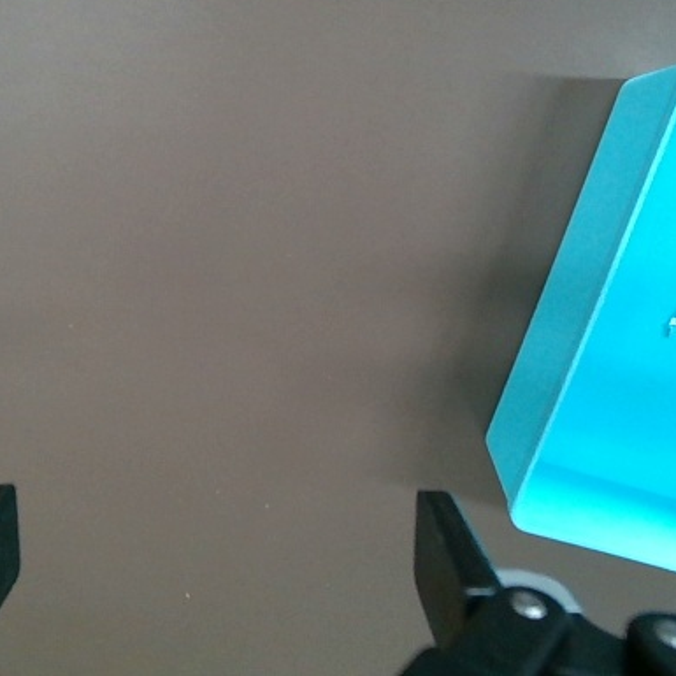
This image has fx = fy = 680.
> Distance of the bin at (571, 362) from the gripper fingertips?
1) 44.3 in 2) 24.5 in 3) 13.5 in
3
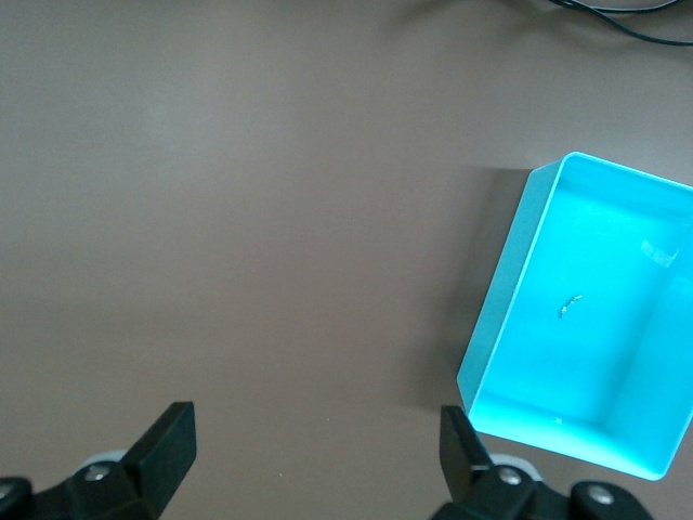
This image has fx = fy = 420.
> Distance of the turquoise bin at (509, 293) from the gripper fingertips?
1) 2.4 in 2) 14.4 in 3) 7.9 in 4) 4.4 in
2
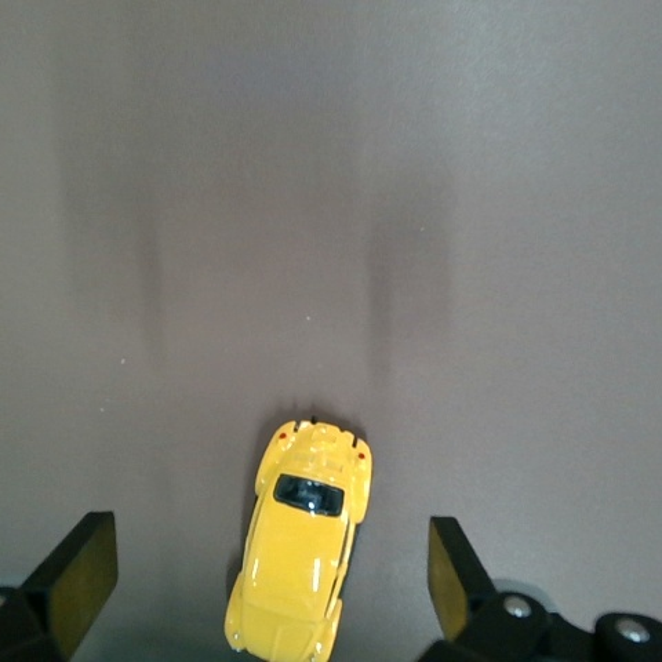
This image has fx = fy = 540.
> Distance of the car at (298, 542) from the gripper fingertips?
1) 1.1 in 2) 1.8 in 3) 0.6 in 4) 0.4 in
2
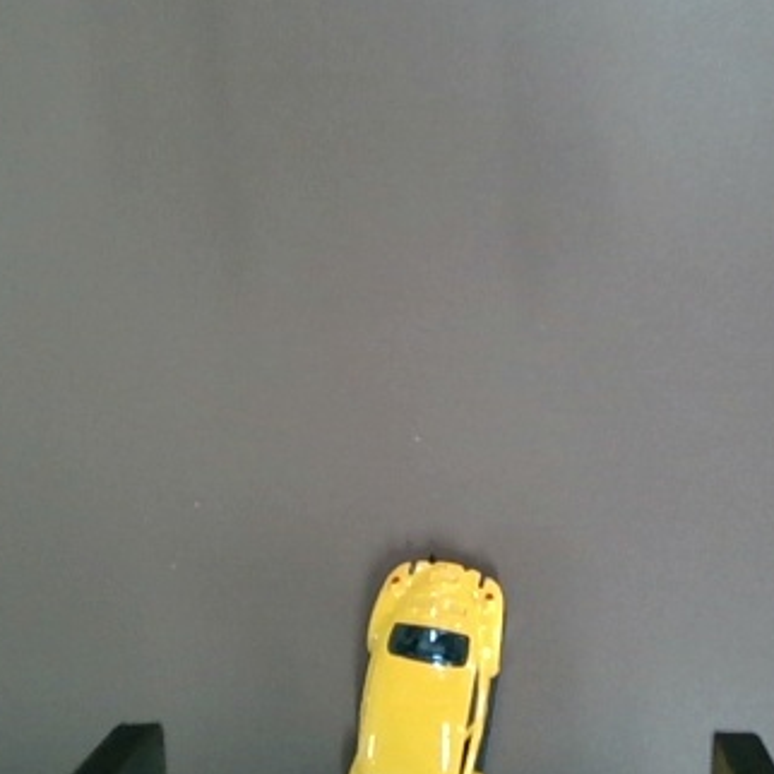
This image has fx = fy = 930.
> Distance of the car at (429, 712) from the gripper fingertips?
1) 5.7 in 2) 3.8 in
1
